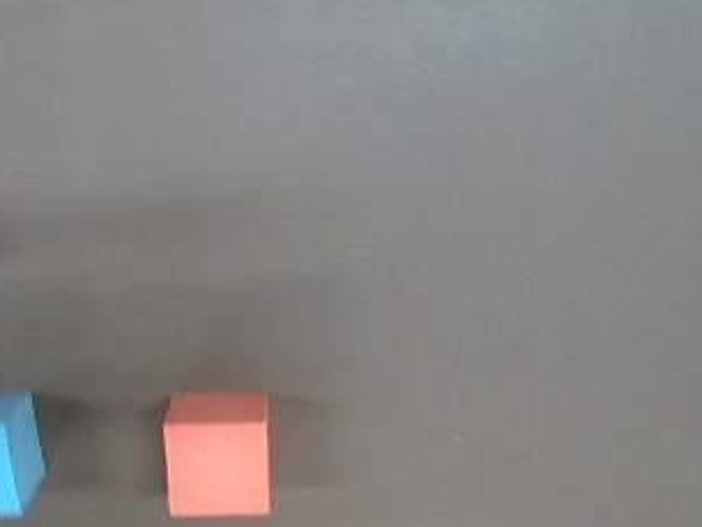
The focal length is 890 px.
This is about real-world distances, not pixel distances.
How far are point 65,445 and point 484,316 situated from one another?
0.29 m

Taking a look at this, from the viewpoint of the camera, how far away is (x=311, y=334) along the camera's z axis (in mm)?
576

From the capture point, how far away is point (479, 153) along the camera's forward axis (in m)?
0.56

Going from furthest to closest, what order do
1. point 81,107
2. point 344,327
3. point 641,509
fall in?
1. point 641,509
2. point 344,327
3. point 81,107

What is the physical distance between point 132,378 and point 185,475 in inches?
3.25

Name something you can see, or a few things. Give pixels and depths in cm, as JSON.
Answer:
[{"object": "orange cube", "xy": [217, 454], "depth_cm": 52.4}]

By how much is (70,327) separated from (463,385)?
26.0 cm

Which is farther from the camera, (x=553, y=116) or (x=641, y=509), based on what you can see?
(x=641, y=509)

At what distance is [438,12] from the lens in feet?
1.79

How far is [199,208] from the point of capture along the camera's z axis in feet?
1.82

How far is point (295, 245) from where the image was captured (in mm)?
564

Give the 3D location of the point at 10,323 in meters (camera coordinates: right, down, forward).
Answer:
(-0.220, 0.038, 0.558)

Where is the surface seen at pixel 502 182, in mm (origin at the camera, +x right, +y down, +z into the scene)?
(93, -49, 568)

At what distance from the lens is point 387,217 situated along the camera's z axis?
1.857 feet

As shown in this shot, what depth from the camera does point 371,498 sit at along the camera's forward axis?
0.60 metres

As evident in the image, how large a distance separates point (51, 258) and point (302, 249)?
15.8 centimetres

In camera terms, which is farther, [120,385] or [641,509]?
[641,509]

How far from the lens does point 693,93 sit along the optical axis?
22.34 inches
